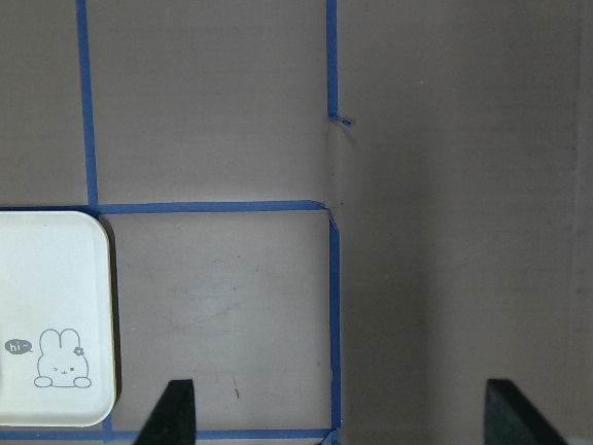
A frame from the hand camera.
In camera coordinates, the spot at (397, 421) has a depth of 20 inches.
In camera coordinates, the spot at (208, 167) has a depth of 19 inches.
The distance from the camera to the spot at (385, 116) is 18 inches.
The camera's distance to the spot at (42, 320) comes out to 20 inches.
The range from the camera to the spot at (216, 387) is 20 inches.
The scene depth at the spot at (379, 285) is 19 inches.
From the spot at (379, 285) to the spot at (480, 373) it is 5 inches.
